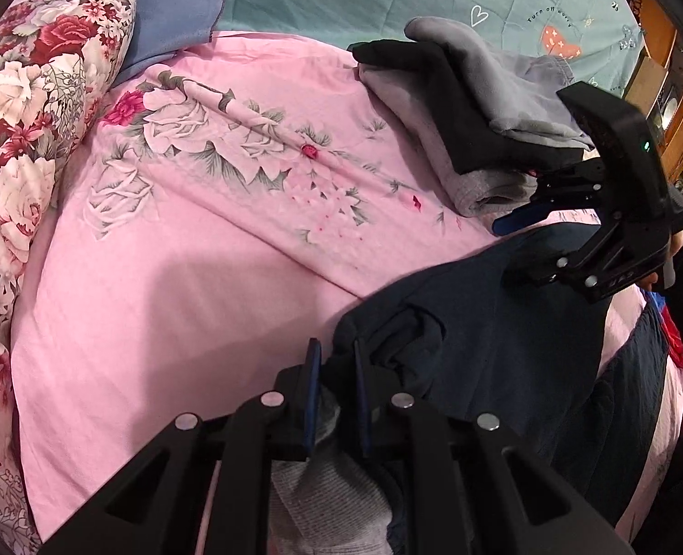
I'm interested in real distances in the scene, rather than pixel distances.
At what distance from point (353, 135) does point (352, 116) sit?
0.032 m

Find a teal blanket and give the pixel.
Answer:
[335,7]

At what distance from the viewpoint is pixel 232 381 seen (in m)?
0.118

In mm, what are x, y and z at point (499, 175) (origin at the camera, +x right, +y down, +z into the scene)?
(125, -80, 187)

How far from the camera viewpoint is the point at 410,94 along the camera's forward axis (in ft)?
0.708

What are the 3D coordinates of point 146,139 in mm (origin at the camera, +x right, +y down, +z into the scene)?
(-156, -111, 165)

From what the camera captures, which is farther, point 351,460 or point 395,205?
point 395,205

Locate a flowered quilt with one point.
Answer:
[24, 167]

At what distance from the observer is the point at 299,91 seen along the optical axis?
0.799ft

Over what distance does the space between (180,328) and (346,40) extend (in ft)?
1.505

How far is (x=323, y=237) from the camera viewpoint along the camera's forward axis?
0.172 meters

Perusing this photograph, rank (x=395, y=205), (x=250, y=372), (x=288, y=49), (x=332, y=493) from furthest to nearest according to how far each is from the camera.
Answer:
(x=288, y=49)
(x=395, y=205)
(x=250, y=372)
(x=332, y=493)

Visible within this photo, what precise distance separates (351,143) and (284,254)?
13.0cm

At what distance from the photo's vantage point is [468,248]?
0.678 ft

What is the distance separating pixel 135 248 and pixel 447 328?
7.34 inches

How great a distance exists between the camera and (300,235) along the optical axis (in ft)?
0.551

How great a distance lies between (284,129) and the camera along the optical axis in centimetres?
19.4

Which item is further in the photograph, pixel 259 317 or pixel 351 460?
pixel 259 317

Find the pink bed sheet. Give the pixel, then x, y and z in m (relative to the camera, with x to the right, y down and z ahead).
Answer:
(175, 282), at (-0.088, 0.003, 0.131)

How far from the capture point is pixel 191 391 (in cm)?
10.9
